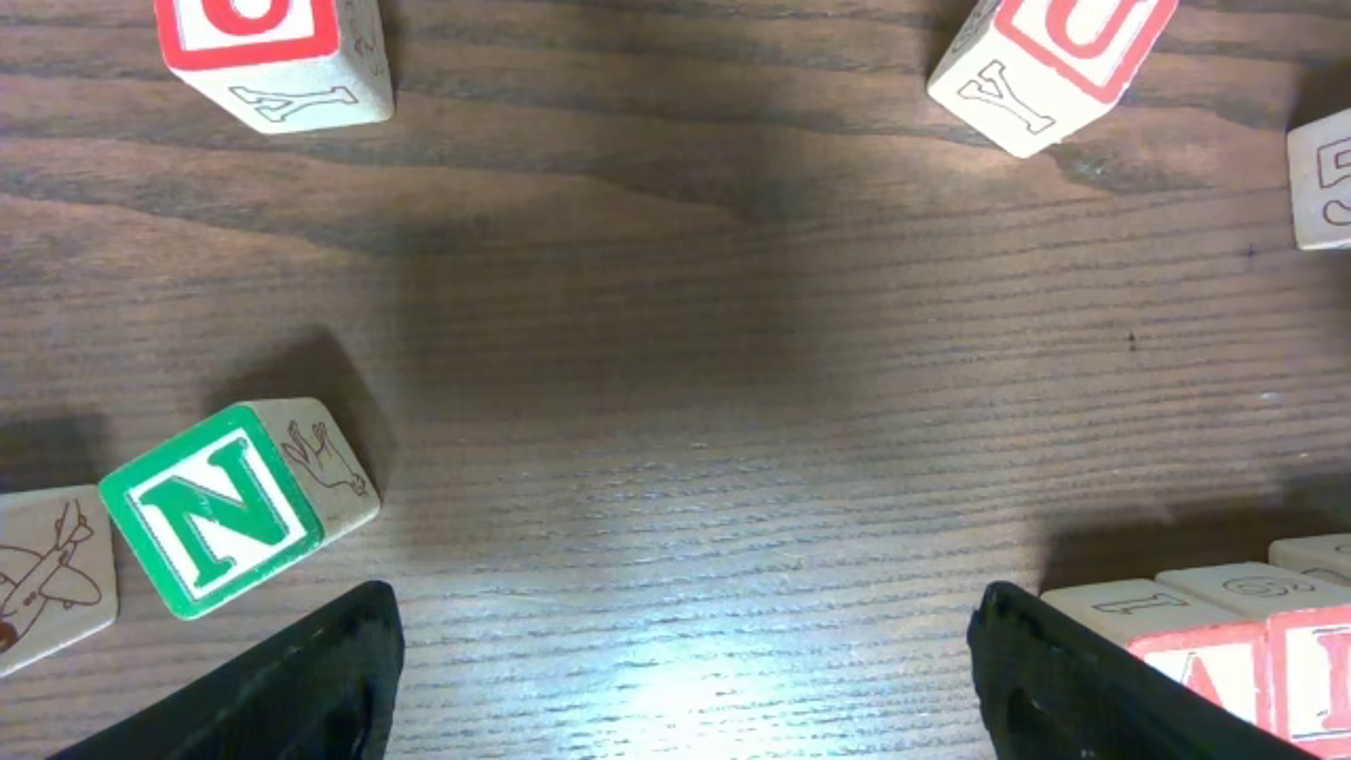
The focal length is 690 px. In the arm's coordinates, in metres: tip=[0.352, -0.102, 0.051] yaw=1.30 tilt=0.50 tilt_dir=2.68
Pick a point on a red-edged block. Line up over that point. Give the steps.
Red-edged block: pixel (1094, 55)
Going straight down, the gripper lands at: (647, 539)
Gap right in the picture ≈ 0.084 m
Gap up in the picture ≈ 0.100 m
Picture right, in the arm's axes = (cos(yaw), sin(yaw)) = (cos(1.30), sin(1.30)) = (0.267, 0.964)
Picture up, in the arm's axes = (-sin(yaw), cos(yaw)) = (-0.964, 0.267)
Move = gap right × picture right + gap up × picture up = 0.084 × (0.267, 0.964) + 0.100 × (-0.964, 0.267) = (-0.074, 0.108) m
Goal = tip + move = (0.352, -0.102) + (-0.074, 0.108) = (0.278, 0.006) m
Distance to move = √((-0.074)² + 0.108²) = 0.131 m
Lined up already (within 0.02 m)? 0.131 ≥ 0.02, so no
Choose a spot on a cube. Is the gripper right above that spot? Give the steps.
Cube: pixel (58, 577)
Going straight down, the gripper lands at: (647, 539)
Gap right in the picture ≈ -0.114 m
Gap up in the picture ≈ -0.004 m
Picture right, in the arm's axes = (cos(yaw), sin(yaw)) = (cos(1.30), sin(1.30)) = (0.267, 0.964)
Picture up, in the arm's axes = (-sin(yaw), cos(yaw)) = (-0.964, 0.267)
Move = gap right × picture right + gap up × picture up = -0.114 × (0.267, 0.964) + (-0.004) × (-0.964, 0.267) = (-0.027, -0.111) m
Goal = tip + move = (0.352, -0.102) + (-0.027, -0.111) = (0.325, -0.213) m
Distance to move = √((-0.027)² + (-0.111)²) = 0.114 m
Lined up (within 0.02 m)? 0.114 ≥ 0.02, so no
